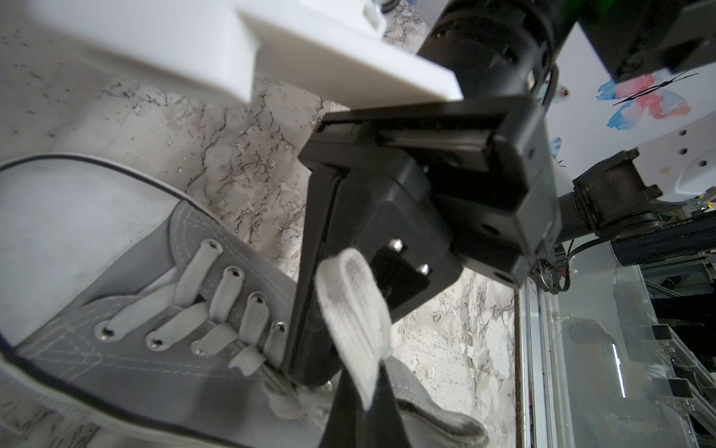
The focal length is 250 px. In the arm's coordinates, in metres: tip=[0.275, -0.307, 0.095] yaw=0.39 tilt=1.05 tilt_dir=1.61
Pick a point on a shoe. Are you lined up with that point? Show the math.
Shoe: at (145, 316)
Where the gripper would land if lowered vertically: (294, 370)
Offset right in the picture ≈ -0.076 m
Offset up in the picture ≈ 0.018 m
Picture right, in the arm's axes = (cos(yaw), sin(yaw)) = (cos(0.39), sin(0.39)) = (0.925, 0.380)
Picture up, in the arm's axes = (-sin(yaw), cos(yaw)) = (-0.380, 0.925)
Move = offset right × picture right + offset up × picture up = -0.076 × (0.925, 0.380) + 0.018 × (-0.380, 0.925) = (-0.077, -0.012) m
Goal = tip + move = (0.275, -0.307) + (-0.077, -0.012) = (0.198, -0.319) m
Length of the move = √((-0.077)² + (-0.012)²) = 0.078 m
Lined up (within 0.02 m)? 0.078 ≥ 0.02, so no
